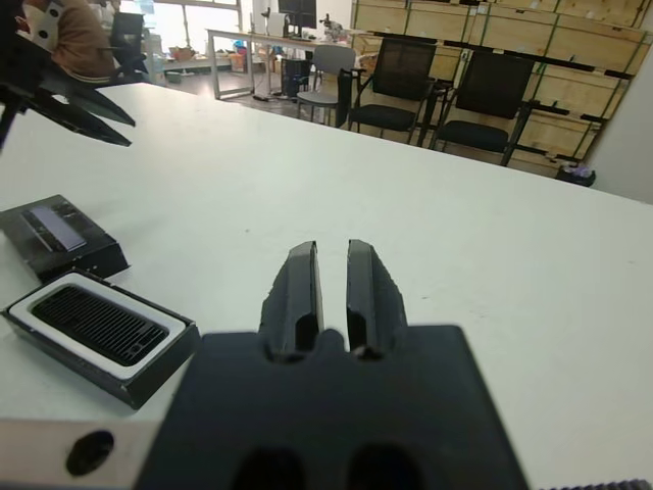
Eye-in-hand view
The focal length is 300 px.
The spot at (584, 325) is how far from the camera?
Answer:
0.25 meters
The spot at (220, 94) is how far from the camera?
Answer:
3.83 meters
The spot at (621, 372) is how far from the camera?
Answer:
0.21 meters
The spot at (284, 245) is how far from the camera?
Answer:
0.29 meters
The spot at (635, 49) is how far from the camera?
Answer:
1.90 meters
